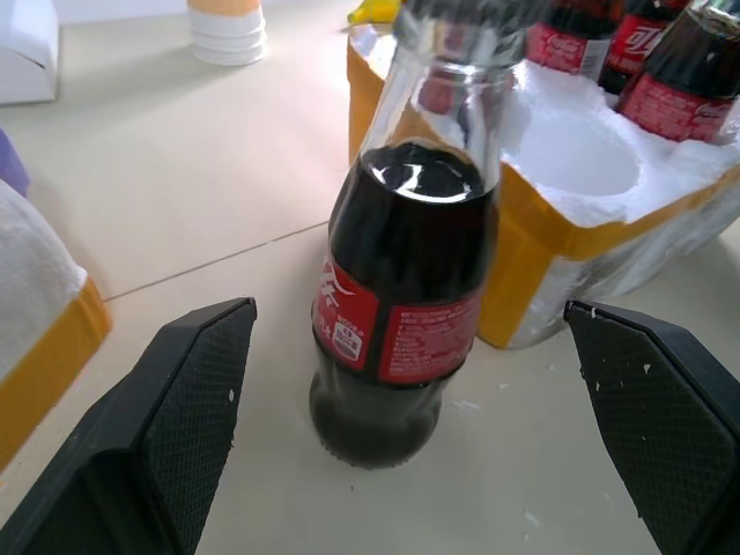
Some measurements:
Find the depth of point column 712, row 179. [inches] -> 7.6in
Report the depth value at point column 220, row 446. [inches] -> 3.1in
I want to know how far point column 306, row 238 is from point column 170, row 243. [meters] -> 0.079m
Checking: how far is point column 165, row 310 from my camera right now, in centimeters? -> 23.4cm
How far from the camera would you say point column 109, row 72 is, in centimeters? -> 39.0cm
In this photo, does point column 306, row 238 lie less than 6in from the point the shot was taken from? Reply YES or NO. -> NO
